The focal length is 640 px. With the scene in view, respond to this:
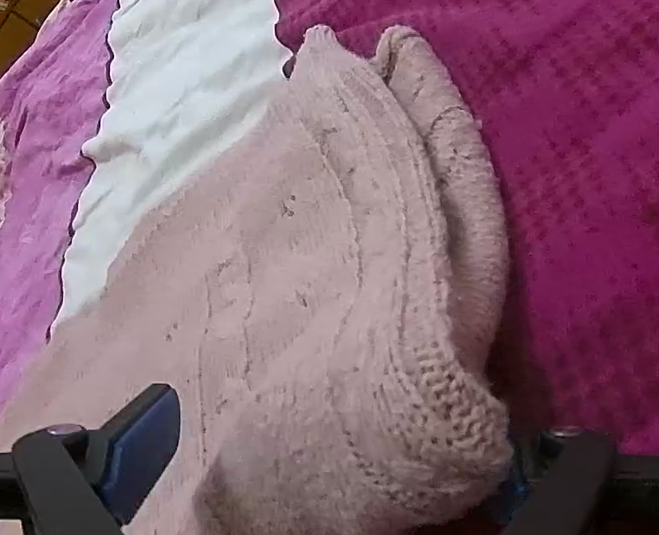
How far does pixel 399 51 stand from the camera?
0.739ft

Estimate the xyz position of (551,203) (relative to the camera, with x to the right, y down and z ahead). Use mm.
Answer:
(58, -16, 161)

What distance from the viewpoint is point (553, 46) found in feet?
0.605

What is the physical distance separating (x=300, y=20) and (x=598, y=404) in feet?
0.990

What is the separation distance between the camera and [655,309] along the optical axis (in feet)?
0.409

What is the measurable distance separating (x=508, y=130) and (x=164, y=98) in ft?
1.269

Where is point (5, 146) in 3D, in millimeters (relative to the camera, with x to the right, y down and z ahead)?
(-617, -228, 1108)

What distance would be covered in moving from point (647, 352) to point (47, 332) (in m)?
0.471

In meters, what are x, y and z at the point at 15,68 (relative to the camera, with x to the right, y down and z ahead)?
(-0.626, -0.395, 1.142)

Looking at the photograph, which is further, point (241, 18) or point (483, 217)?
point (241, 18)

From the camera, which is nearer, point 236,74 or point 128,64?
point 236,74

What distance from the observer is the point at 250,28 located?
1.461 feet

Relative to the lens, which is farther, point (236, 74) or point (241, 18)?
point (241, 18)

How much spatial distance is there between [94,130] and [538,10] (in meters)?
0.613

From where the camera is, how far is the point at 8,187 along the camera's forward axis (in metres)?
1.088

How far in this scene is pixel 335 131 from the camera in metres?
0.220

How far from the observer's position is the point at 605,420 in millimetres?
124

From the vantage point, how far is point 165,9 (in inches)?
26.57

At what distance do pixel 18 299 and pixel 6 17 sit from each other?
2.025 metres

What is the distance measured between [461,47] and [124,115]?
45.4 cm

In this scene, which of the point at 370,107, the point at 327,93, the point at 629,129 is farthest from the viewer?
the point at 327,93

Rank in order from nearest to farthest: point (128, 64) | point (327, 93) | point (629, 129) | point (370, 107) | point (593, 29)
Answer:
point (629, 129), point (593, 29), point (370, 107), point (327, 93), point (128, 64)

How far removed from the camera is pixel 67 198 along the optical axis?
65.8 centimetres
